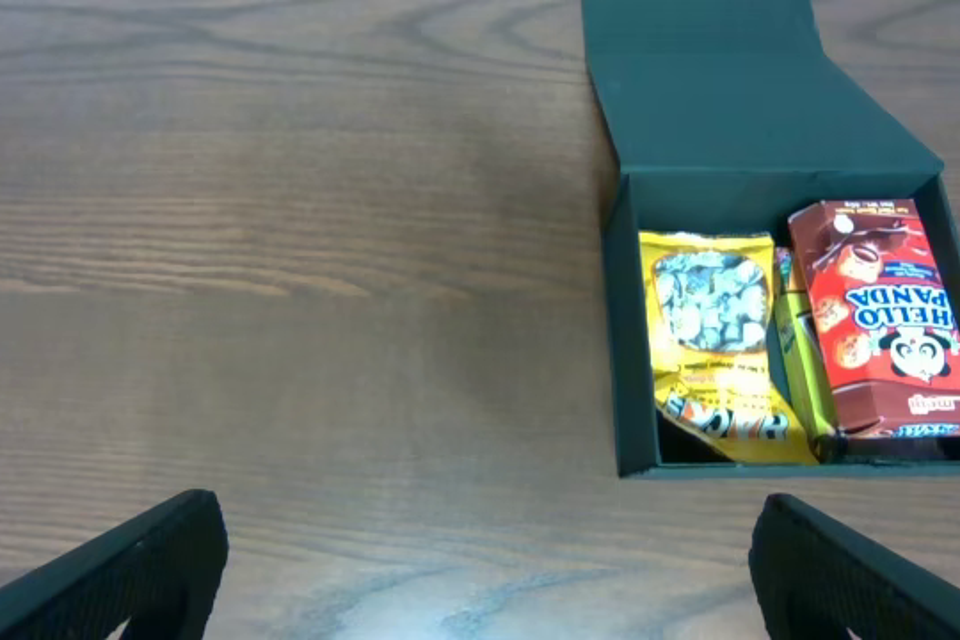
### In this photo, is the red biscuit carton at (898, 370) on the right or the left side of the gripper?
right

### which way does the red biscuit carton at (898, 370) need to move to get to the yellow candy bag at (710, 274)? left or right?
left

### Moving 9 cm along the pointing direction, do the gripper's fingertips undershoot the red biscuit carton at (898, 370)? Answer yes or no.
yes

